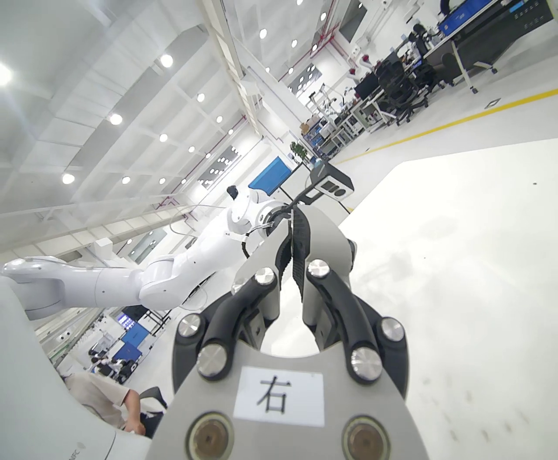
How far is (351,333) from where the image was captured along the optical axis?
6.5 centimetres

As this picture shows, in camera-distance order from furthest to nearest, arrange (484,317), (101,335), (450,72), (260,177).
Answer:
(101,335) → (450,72) → (260,177) → (484,317)

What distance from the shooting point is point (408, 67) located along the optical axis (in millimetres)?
3699

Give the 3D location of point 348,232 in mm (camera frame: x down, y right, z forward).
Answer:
(35, 189, 589)

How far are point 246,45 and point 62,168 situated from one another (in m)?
4.183

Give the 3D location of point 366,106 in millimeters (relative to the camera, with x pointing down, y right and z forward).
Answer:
(-2478, 1845, 4422)

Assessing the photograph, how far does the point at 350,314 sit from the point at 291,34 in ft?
22.166

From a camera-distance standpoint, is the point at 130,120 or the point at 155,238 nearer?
the point at 130,120

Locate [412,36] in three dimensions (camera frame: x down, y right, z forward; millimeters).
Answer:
(-3097, 2193, 3236)

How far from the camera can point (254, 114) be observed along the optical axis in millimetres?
6001

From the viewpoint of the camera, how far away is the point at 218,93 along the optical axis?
16.304 feet

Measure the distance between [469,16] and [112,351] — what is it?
7.581 meters

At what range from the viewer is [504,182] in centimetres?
28.3

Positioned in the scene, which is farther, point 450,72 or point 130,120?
point 130,120

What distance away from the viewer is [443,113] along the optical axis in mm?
2620

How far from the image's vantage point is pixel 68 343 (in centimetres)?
354.7

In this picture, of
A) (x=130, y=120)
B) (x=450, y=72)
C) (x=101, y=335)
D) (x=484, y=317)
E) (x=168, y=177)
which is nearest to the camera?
(x=484, y=317)

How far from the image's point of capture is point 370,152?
13.500 ft

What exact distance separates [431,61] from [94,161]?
5.911m

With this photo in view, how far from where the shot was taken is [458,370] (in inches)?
7.15

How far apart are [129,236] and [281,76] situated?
6401 millimetres

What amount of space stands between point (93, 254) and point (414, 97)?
24.051ft

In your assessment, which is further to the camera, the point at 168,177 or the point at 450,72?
the point at 168,177
